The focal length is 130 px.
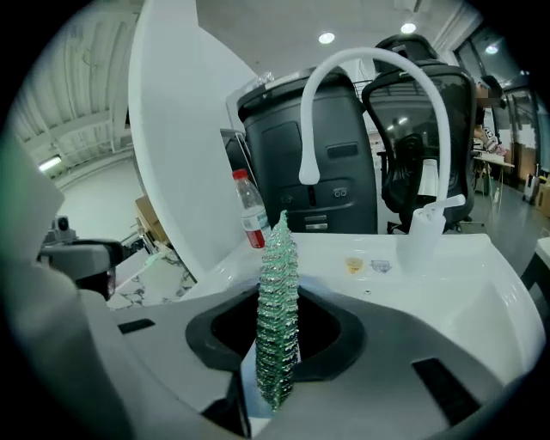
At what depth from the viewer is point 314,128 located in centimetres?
41.2

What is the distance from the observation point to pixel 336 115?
36.9 centimetres

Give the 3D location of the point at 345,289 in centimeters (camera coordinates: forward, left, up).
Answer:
(20.5, -12.6, -12.5)

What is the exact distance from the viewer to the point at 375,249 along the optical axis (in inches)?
9.44

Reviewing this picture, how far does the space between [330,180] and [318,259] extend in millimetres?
339

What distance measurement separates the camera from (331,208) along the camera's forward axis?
52.2cm

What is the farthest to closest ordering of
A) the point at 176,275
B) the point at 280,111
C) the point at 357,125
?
the point at 176,275 > the point at 280,111 > the point at 357,125

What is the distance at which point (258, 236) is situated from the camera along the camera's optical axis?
306 millimetres

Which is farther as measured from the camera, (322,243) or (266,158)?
(266,158)

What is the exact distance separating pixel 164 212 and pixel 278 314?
1.255ft

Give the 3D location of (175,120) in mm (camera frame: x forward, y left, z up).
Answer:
(244, 274, 272)

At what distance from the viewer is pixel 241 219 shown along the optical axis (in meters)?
0.295

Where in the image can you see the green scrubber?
(279,283)

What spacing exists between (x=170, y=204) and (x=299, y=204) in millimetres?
472

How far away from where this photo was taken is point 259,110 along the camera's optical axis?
44.1cm

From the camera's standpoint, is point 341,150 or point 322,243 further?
point 341,150

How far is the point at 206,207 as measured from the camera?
1.153 feet

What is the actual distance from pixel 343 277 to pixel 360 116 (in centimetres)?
56.4
